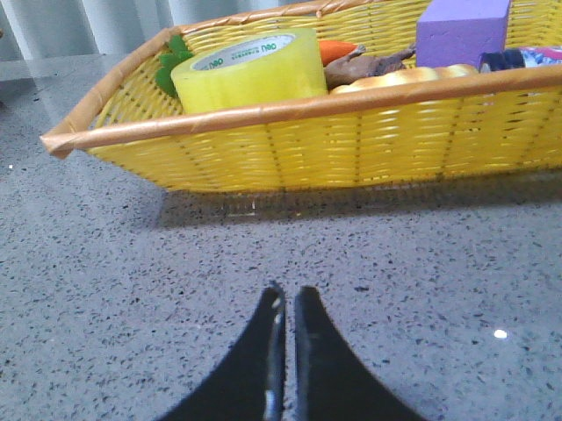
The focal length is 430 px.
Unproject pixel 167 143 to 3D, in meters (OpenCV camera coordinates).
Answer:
(-0.059, -0.029, 0.218)

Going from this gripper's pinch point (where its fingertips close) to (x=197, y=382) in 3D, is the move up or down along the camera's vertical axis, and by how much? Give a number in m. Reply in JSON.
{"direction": "down", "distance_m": 0.036}

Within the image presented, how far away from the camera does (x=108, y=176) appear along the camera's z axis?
31.7 cm

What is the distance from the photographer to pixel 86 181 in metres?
0.32

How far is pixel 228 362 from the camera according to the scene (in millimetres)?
79

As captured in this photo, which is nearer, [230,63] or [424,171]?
[424,171]

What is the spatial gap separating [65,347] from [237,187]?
0.12m

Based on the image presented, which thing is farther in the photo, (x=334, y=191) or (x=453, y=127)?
(x=334, y=191)

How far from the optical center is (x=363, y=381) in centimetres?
7.2

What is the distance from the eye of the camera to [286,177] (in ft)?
0.81

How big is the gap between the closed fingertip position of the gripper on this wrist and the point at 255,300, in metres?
0.08

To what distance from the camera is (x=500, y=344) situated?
16.1 centimetres

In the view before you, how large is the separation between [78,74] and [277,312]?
1.949ft

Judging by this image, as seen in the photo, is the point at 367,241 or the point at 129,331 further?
the point at 367,241

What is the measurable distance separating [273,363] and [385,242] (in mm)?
148

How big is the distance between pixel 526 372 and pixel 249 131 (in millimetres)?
149

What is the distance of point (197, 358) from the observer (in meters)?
0.17

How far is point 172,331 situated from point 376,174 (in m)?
0.13

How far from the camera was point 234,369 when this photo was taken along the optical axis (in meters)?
0.08

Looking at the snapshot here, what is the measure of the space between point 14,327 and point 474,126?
0.771ft

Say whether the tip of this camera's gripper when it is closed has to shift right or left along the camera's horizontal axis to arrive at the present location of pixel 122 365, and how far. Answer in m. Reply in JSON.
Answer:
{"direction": "left", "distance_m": 0.066}

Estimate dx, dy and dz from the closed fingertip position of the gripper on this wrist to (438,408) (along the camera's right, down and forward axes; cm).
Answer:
(5.0, 3.7, 2.7)

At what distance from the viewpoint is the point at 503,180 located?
0.818 ft

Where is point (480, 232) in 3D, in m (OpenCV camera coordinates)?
(0.097, 0.015, 0.213)

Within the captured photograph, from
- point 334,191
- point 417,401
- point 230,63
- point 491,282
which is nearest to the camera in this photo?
point 417,401

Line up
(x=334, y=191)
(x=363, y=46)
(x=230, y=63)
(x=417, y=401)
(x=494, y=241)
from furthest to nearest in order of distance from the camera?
(x=363, y=46)
(x=230, y=63)
(x=334, y=191)
(x=494, y=241)
(x=417, y=401)

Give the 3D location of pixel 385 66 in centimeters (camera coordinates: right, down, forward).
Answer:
(8.1, -10.9, 34.7)
